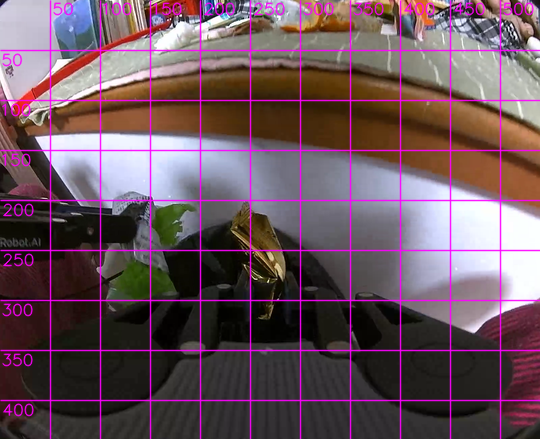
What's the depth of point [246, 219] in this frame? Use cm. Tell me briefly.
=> The photo places point [246, 219] at a depth of 13.0cm.
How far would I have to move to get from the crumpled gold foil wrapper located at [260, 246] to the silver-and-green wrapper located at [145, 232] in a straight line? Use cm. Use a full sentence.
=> The distance separating the crumpled gold foil wrapper located at [260, 246] and the silver-and-green wrapper located at [145, 232] is roughly 9.4cm.
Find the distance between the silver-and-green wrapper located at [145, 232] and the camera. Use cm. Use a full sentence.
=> Along the camera's viewing axis, the silver-and-green wrapper located at [145, 232] is 16.7cm out.
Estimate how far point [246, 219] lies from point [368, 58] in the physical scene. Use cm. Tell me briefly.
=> Point [368, 58] and point [246, 219] are 12.3cm apart.
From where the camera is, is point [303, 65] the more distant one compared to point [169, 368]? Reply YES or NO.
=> YES.
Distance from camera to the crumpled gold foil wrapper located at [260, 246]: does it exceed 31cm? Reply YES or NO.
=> NO.
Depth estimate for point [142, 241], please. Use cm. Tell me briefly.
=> Looking through the camera, point [142, 241] is about 16.2cm away.
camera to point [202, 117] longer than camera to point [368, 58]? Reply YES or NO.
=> YES.
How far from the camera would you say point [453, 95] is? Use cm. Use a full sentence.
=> Relative to the camera, point [453, 95] sits at a depth of 10.4cm.
